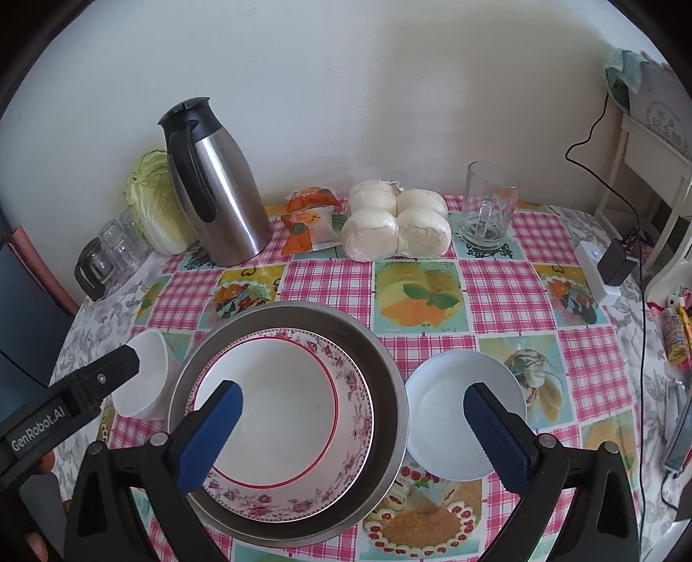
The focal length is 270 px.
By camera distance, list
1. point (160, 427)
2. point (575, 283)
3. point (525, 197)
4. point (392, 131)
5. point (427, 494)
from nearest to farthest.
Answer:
point (427, 494)
point (160, 427)
point (575, 283)
point (392, 131)
point (525, 197)

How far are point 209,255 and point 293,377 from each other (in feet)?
0.953

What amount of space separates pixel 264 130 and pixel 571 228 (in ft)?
2.033

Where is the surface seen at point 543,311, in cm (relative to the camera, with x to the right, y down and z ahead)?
(25.3, 0.8, 28.4)

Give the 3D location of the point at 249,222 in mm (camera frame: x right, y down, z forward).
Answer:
(-158, -128, 379)

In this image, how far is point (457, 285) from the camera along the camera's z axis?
0.325 metres

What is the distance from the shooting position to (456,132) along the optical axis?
388mm

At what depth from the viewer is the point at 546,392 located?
0.226 meters

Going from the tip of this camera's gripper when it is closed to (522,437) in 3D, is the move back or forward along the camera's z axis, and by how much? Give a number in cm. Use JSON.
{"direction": "back", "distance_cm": 6.5}

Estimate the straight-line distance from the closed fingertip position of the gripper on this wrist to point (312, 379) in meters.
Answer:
0.123

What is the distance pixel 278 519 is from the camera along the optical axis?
14.5 centimetres

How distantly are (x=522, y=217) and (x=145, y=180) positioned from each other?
652mm

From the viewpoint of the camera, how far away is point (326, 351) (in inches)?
9.41

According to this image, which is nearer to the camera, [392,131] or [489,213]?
[489,213]

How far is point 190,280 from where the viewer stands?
40.4 cm

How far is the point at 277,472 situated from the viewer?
193 mm

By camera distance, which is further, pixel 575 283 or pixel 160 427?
pixel 575 283

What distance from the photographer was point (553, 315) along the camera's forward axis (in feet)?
0.912

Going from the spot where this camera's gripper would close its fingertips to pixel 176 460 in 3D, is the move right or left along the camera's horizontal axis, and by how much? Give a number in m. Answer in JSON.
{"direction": "left", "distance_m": 0.054}

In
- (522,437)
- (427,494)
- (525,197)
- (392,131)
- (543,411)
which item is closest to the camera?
(522,437)

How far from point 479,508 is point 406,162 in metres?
0.546

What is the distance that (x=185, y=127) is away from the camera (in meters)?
0.220

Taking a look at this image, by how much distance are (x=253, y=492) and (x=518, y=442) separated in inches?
8.35

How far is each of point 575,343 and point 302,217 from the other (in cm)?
42.5

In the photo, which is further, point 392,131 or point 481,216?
point 392,131

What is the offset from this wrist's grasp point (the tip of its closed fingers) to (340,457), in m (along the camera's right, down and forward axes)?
(-0.010, 0.090, 0.065)

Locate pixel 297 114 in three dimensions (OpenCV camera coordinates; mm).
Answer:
(-96, -340, 380)
